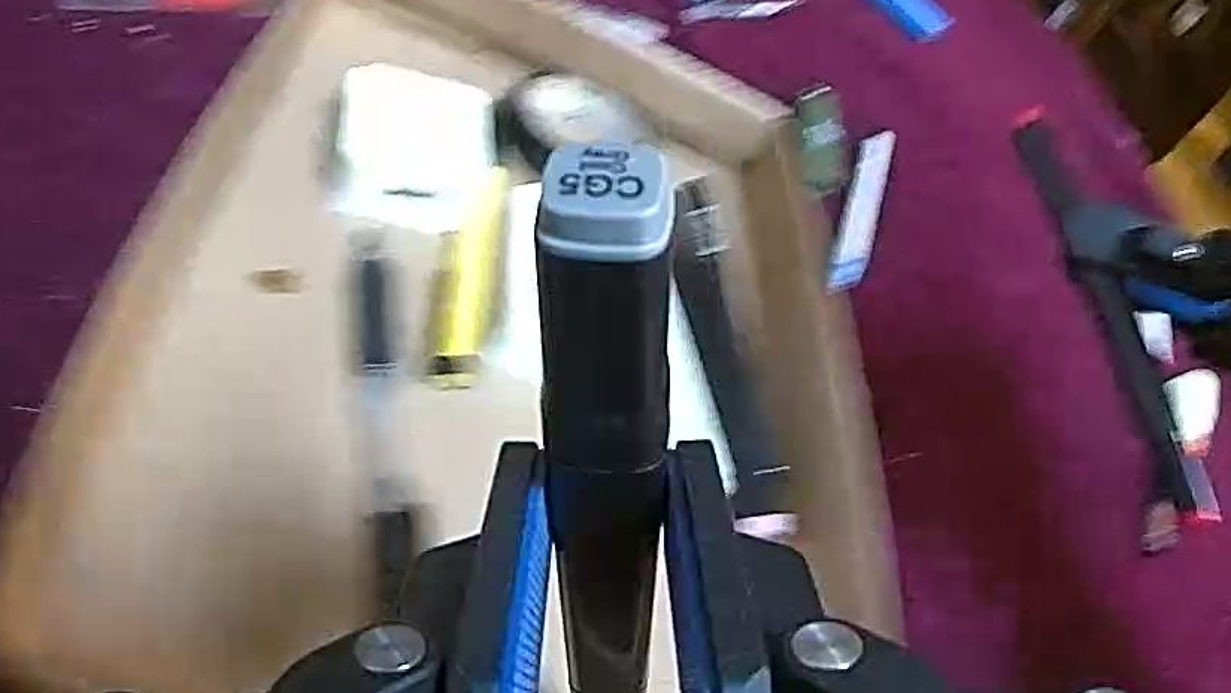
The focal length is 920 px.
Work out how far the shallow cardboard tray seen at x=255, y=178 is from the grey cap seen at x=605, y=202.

It's about 0.218 m.

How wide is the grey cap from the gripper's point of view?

0.014 m, roughly.

